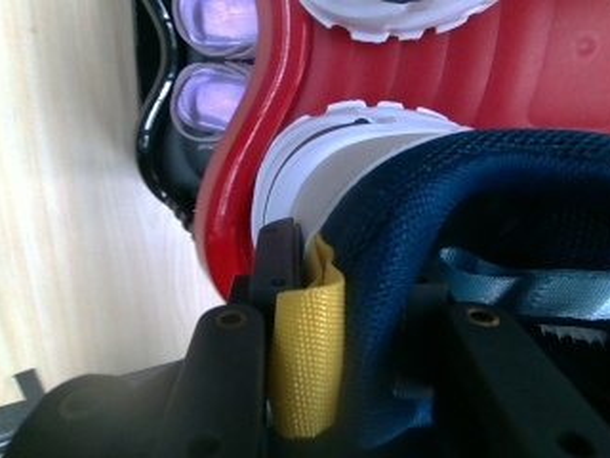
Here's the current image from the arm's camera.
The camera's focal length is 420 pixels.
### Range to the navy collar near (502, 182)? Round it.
9 centimetres

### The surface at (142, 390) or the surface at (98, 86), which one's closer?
the surface at (142, 390)

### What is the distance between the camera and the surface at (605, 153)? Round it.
8 centimetres

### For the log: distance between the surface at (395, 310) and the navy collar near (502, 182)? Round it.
4 centimetres

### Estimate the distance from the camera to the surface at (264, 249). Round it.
9 centimetres

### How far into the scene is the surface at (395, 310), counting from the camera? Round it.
8 centimetres

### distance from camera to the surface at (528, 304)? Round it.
9 centimetres

